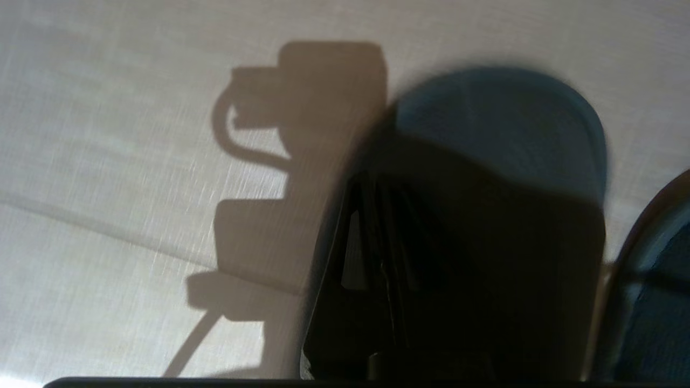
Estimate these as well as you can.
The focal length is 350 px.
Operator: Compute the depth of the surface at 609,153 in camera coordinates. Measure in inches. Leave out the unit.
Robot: 5.5
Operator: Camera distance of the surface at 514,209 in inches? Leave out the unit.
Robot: 5.5
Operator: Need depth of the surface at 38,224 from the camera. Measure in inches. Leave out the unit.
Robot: 5.0
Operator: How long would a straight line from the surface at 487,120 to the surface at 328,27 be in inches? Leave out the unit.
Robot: 2.8
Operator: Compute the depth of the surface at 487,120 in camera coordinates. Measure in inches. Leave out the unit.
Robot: 5.3
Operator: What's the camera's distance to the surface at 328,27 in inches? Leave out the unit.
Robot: 5.0
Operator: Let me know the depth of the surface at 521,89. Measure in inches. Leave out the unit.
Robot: 5.3
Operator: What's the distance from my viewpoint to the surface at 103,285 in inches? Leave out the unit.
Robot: 5.1
